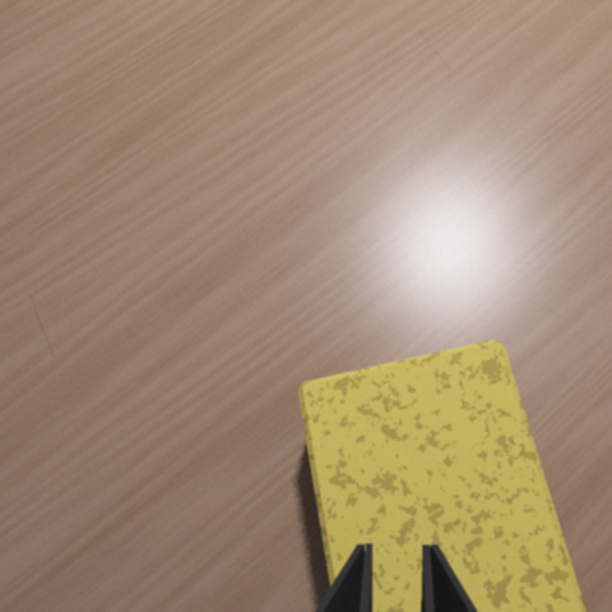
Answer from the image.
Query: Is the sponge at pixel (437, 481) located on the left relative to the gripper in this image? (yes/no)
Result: No.
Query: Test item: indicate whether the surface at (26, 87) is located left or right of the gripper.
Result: Left, as far as I can tell.
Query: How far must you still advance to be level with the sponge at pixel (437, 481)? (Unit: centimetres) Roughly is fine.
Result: 7 cm.
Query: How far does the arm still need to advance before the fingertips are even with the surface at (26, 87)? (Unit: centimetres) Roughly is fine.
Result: 23 cm ahead.
